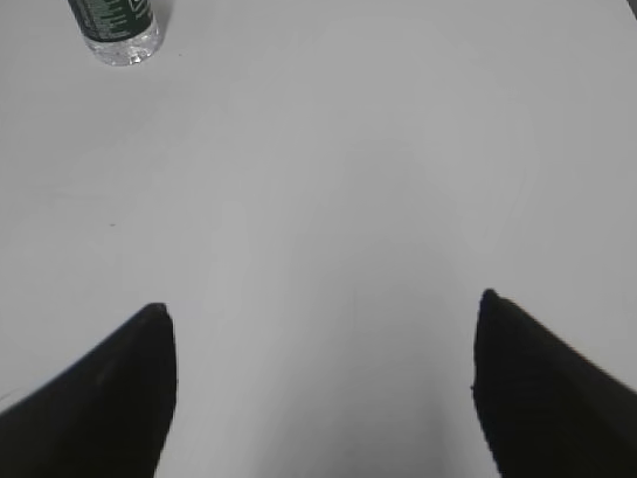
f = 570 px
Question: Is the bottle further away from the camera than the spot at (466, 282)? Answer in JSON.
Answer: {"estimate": true}

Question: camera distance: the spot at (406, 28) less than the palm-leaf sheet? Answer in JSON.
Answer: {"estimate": null}

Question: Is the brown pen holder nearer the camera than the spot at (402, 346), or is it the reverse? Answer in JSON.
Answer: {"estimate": null}

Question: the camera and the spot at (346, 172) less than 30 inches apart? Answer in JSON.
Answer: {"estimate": true}

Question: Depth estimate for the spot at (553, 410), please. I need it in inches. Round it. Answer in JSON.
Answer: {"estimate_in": 3}

